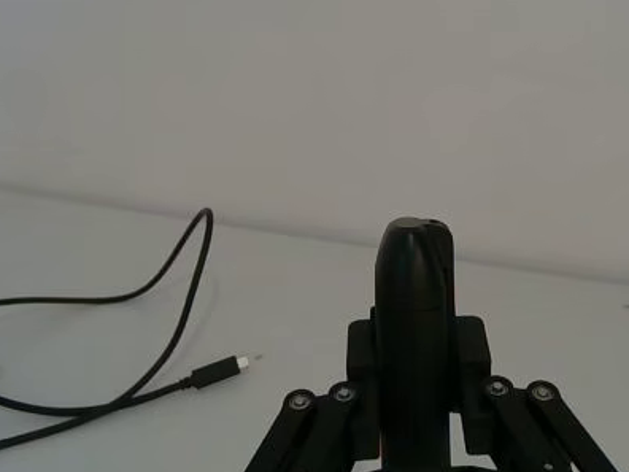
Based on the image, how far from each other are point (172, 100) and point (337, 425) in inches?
19.16

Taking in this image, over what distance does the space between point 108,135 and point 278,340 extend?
0.296 m

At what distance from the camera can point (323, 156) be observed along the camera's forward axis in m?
0.568

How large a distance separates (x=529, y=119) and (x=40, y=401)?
0.408 m

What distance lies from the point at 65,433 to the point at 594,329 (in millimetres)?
349

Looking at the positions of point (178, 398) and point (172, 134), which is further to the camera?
point (172, 134)

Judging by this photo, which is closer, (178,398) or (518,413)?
(518,413)

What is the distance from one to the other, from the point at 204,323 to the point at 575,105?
0.339 metres

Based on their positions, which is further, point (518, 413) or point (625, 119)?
point (625, 119)

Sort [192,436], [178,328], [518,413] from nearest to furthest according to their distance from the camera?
[518,413]
[192,436]
[178,328]

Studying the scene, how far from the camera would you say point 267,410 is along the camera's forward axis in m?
0.375

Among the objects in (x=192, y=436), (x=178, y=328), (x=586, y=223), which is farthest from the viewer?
(x=586, y=223)

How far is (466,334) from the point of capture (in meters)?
0.159

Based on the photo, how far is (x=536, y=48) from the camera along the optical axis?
47.3 cm

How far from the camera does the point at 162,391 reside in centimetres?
38.7

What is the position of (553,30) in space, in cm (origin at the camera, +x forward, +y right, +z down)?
(46.3, 18.7, -16.1)

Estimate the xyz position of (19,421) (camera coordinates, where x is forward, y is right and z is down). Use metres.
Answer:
(0.379, -0.165, 0.105)

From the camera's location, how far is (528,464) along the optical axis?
0.126m

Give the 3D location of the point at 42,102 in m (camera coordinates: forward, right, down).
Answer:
(0.606, -0.250, -0.124)

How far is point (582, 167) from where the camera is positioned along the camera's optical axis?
0.514 m

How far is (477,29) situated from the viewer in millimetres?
477

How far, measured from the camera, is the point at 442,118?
1.706ft
